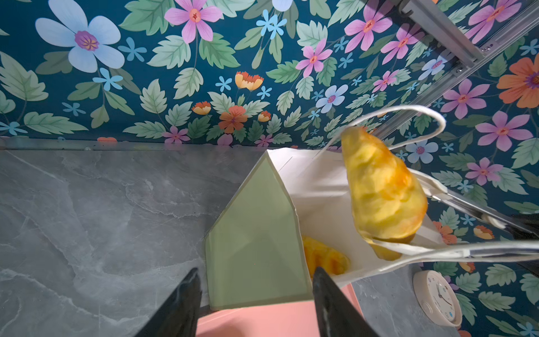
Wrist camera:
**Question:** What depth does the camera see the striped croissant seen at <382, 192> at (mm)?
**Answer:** 152 mm

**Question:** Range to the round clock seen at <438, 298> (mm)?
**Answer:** 522 mm

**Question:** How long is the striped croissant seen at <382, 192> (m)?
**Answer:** 0.099 m

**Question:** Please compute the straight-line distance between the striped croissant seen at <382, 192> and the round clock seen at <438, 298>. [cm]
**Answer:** 63.2 cm

